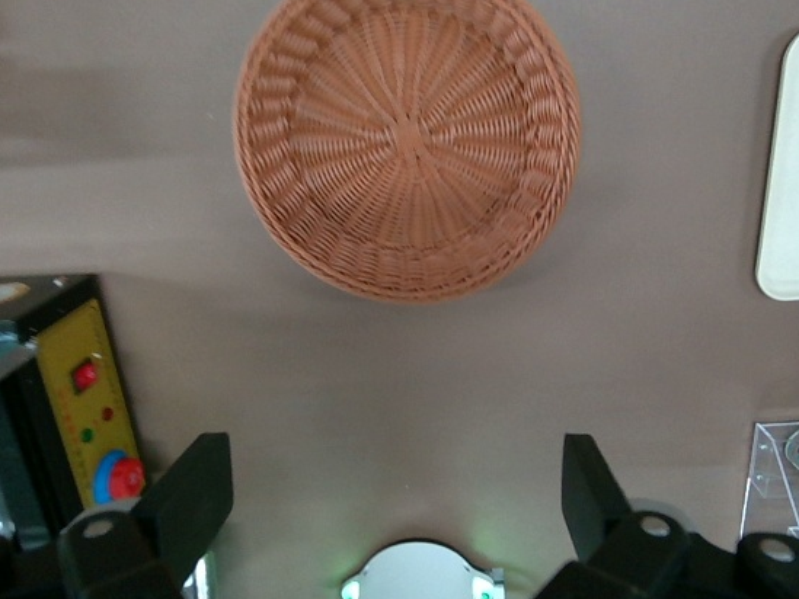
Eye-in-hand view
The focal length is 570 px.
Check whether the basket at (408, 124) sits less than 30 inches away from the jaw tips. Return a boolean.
True
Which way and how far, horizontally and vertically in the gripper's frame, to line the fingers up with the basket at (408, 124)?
Left 0.7 inches / up 4.6 inches
